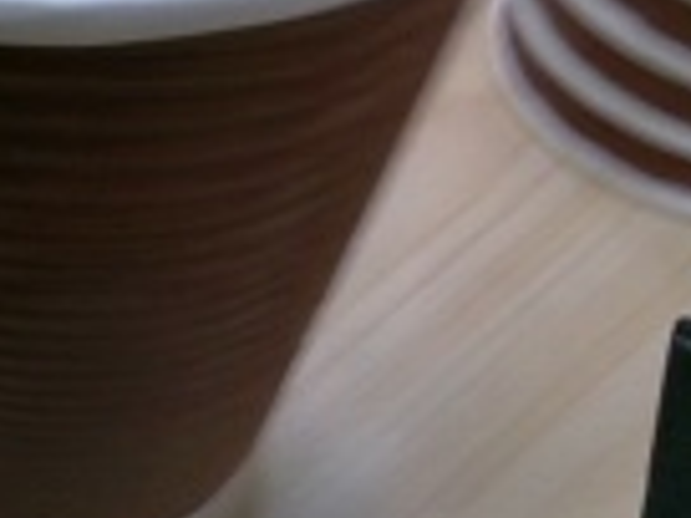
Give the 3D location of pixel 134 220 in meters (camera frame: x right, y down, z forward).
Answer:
(-0.017, -0.003, 0.086)

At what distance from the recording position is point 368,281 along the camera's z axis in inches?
7.67

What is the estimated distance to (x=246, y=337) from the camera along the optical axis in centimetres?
11.6

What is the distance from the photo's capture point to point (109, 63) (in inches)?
2.80

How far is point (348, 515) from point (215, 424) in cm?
4.0

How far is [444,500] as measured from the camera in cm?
17.1

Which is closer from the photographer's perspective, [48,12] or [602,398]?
[48,12]

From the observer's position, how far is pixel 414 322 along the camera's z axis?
0.19 meters

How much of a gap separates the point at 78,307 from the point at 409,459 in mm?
89

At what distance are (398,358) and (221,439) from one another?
51mm

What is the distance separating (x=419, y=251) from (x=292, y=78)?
122 mm

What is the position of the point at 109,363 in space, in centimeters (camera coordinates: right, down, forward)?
(-2.3, 1.0, 10.6)

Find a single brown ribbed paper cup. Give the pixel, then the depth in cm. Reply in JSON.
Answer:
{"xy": [43, 286], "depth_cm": 9.2}

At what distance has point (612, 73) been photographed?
210mm

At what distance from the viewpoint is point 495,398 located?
0.18 meters

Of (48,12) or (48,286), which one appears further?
(48,286)

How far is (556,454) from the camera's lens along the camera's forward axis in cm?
18.0
